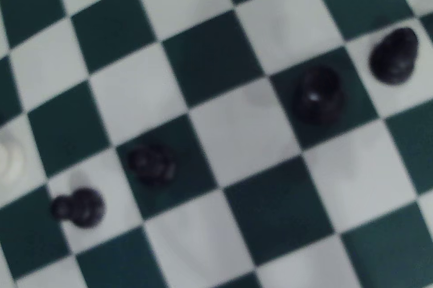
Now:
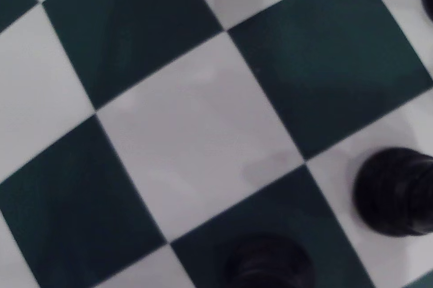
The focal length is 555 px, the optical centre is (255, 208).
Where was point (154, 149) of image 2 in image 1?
[265, 27]
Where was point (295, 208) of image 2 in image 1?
[337, 64]
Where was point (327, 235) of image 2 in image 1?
[353, 79]
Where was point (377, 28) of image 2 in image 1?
out of view
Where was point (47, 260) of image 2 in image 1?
[190, 79]
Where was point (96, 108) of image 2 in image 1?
[234, 3]
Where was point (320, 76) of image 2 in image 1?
[355, 2]
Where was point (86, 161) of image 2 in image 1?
[225, 29]
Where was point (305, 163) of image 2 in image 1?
[344, 42]
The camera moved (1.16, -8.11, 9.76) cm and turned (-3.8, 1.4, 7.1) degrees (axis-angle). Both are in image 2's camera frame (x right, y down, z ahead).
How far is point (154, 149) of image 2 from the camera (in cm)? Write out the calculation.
Same point in image 1: (265, 27)
Lens distortion: too large to triangulate
Estimated depth ≈ 12.8 cm
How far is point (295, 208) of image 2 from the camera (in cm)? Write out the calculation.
Same point in image 1: (337, 64)
Lens distortion: too large to triangulate
Estimated depth ≈ 12.6 cm
